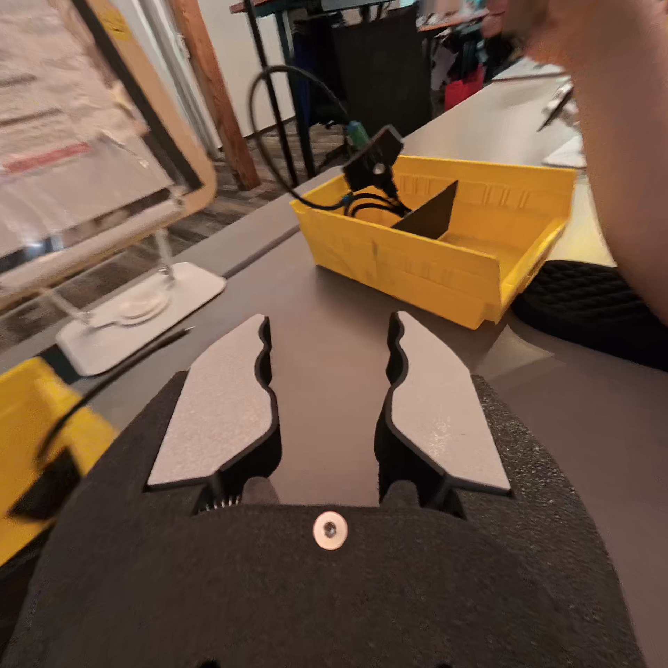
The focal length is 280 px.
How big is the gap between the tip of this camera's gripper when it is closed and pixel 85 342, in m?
0.441

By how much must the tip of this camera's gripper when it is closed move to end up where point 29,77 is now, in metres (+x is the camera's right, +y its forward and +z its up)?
(-0.282, 0.117, 0.230)

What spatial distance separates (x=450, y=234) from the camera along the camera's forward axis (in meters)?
0.456

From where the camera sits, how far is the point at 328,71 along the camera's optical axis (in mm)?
2434

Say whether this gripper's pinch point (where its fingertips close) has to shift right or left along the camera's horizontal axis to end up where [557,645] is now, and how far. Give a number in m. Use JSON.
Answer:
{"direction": "right", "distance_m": 0.032}

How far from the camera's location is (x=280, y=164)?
134.77 inches

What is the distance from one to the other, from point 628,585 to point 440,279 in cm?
25.2

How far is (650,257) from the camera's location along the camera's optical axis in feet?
0.743

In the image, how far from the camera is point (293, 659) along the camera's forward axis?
0.121ft

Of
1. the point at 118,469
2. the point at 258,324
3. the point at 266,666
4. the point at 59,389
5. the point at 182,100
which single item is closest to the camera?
the point at 266,666

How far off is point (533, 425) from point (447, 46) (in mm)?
5847

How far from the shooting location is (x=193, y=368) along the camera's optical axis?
0.091 m

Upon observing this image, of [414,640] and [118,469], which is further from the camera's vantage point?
[118,469]

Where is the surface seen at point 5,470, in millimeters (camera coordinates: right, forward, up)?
(-288, 246, -120)

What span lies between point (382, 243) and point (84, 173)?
32.3cm

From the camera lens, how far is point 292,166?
1903 millimetres

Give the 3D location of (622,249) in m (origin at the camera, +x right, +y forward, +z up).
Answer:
(0.247, 0.240, 0.073)

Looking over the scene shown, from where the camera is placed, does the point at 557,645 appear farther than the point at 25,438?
No

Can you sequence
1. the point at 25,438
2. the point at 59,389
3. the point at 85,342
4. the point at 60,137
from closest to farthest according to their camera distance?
the point at 59,389 → the point at 25,438 → the point at 60,137 → the point at 85,342

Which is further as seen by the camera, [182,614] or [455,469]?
[455,469]

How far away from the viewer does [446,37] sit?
3.889m

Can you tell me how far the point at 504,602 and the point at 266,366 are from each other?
3.26 inches

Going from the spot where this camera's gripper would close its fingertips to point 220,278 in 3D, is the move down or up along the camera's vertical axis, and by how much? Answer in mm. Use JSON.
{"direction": "up", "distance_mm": 83}

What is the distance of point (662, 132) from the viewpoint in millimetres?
199

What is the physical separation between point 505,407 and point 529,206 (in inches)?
15.74

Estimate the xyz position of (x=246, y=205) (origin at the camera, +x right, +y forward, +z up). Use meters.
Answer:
(-0.830, 2.647, 1.211)

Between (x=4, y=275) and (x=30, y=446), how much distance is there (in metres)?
0.157
